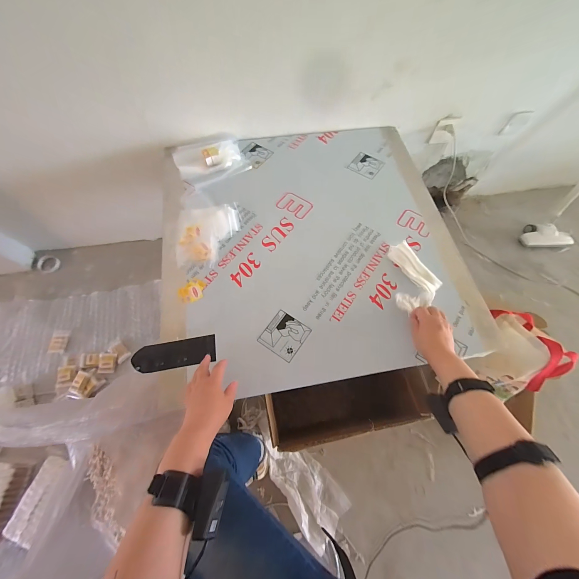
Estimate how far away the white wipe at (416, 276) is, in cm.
62.6
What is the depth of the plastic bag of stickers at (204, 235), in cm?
67.0
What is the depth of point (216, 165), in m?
0.750
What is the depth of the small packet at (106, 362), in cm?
94.7
